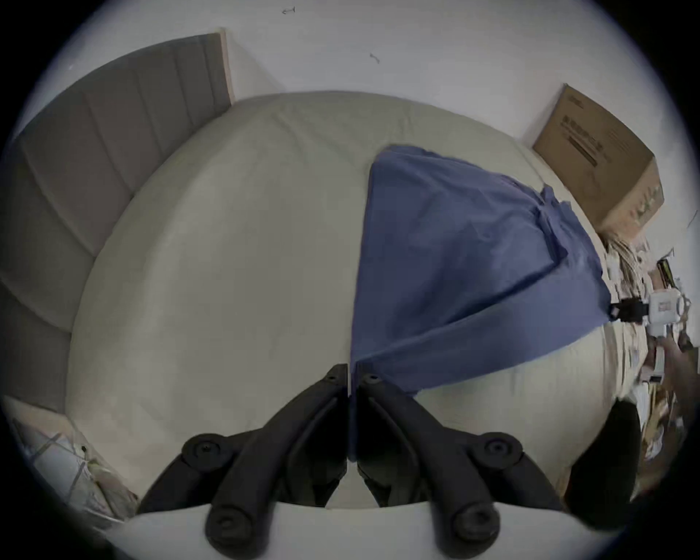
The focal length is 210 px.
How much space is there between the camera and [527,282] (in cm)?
22.3

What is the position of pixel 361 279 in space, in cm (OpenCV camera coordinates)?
(1.1, -0.2, 20.6)

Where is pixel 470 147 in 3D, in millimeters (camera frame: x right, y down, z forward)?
(313, -350, 409)

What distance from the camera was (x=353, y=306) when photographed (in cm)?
19.1

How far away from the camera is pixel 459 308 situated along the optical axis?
0.192 metres

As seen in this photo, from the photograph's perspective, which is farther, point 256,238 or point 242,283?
point 256,238

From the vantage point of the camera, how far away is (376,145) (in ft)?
1.103

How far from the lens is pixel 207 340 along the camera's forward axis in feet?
0.523

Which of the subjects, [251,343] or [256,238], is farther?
[256,238]

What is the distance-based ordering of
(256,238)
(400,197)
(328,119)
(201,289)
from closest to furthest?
(201,289) → (256,238) → (400,197) → (328,119)

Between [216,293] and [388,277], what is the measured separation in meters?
0.178

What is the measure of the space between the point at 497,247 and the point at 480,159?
0.306 meters

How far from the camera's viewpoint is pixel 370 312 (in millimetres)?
190

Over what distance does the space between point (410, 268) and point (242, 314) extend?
176mm

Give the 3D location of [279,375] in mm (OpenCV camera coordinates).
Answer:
(-59, 79, 155)

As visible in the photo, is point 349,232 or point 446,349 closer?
point 446,349

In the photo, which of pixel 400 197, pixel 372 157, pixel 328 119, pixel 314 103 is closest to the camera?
pixel 400 197

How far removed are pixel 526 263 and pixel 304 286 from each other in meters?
0.308

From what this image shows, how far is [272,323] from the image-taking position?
0.175 metres

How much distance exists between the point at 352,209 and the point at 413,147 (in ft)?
0.774

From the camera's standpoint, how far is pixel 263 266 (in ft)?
0.660

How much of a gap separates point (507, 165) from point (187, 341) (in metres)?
0.746

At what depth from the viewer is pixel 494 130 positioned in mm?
616
